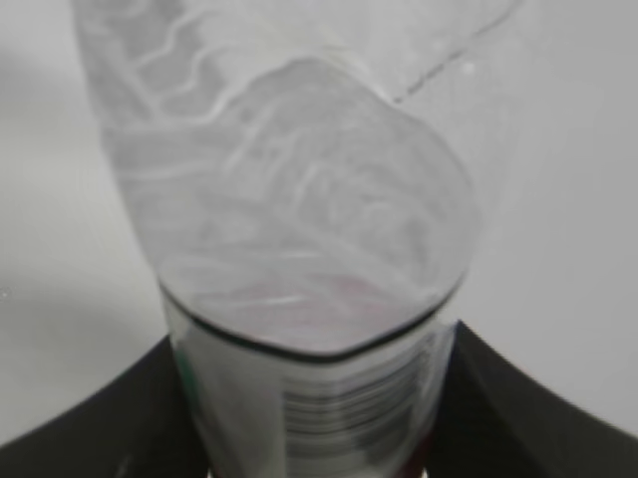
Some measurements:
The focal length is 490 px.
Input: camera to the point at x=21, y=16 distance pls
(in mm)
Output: 258 millimetres
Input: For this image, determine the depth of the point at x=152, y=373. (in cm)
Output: 8.3 centimetres
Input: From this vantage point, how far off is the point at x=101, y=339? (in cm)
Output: 19.0 centimetres
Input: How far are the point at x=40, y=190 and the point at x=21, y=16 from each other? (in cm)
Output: 11.6 centimetres
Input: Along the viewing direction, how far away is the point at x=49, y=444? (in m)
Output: 0.063 metres
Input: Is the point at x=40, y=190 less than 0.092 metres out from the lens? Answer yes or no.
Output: no
